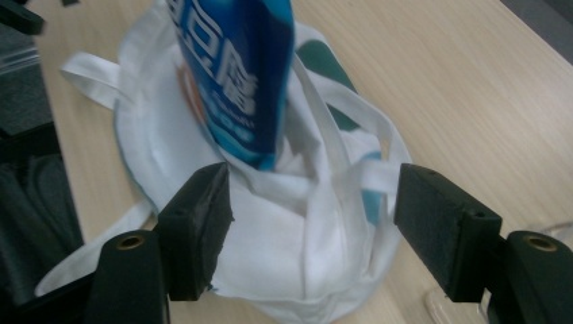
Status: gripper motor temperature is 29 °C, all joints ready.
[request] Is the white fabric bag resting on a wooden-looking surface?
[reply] Yes, it is.
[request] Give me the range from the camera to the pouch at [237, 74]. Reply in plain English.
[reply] I'd say 170 mm.
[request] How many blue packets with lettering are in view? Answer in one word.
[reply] One
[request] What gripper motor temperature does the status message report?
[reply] The status message reports a gripper motor temperature of 29 °C.
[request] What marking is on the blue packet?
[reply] It has large white lettering printed on it.
